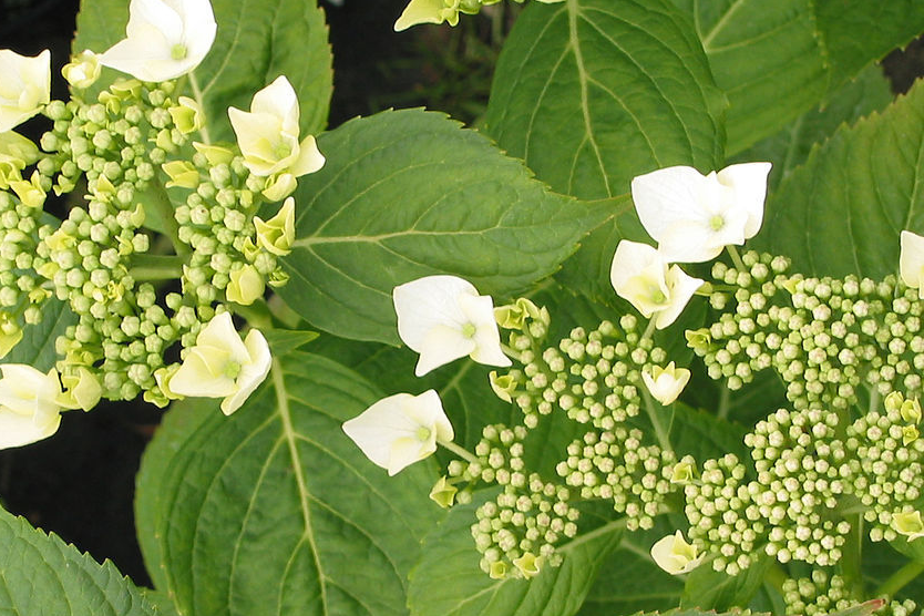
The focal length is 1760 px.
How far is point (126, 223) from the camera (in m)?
0.39
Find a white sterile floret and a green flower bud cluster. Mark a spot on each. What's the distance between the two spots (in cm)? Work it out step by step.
White sterile floret: at (700, 208), depth: about 39.2 cm
Green flower bud cluster: at (120, 236), depth: about 39.4 cm
Offset in the image plane: about 13.0 cm
Depth offset = 39.4 - 39.2 = 0.2 cm
Straight-line distance = sqrt(offset in the image plane^2 + depth offset^2) = sqrt(13.0^2 + 0.2^2) = 13.0 cm
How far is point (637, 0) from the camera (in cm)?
44.1
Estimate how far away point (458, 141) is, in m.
0.41
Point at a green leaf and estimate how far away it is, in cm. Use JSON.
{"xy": [293, 566], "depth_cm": 44.5}
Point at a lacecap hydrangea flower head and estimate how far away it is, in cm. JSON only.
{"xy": [109, 222], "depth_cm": 39.2}
